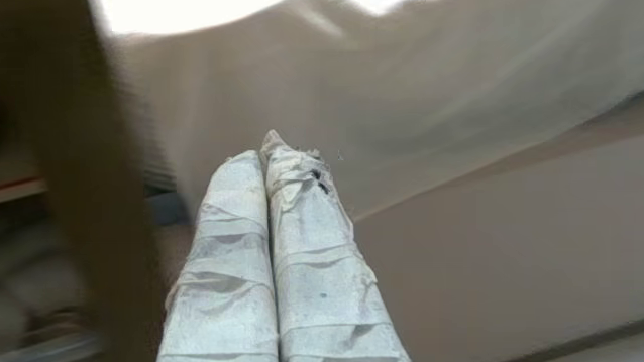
[request] Compute the depth of the point at (189, 164) in camera coordinates. No need to be exact.
[reply] The point at (189, 164) appears at a camera distance of 67 centimetres.
[request] So how far away from us is the point at (558, 32) in this picture? No need to be exact.
[reply] The distance from the camera to the point at (558, 32) is 76 centimetres.
[request] Estimate the real-world distance between the point at (248, 17) and the point at (567, 17). No need to be exact.
[reply] The distance of the point at (248, 17) from the point at (567, 17) is about 35 centimetres.
[request] depth of the point at (324, 119)
No need to be exact.
[reply] Measured from the camera, the point at (324, 119) is 69 centimetres away.
[request] Depth to the point at (254, 1), please. No need to be exact.
[reply] The point at (254, 1) sits 65 centimetres from the camera.
[request] What's the depth to the point at (248, 17)? No need to be exact.
[reply] The point at (248, 17) is at a depth of 63 centimetres.
